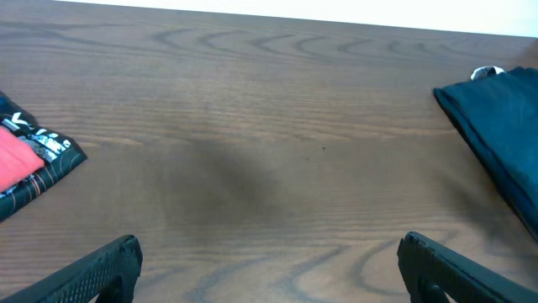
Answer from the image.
Question: Report the distance the coral-red cloth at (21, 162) lies ahead of the fingertips along the gripper's heading. Round it. Reply in plain English.
Answer: Around 8 inches forward.

Question: How far left or right of the fingertips is the coral-red cloth? Round it. Reply in plain English.
Answer: Maybe 11 inches left.

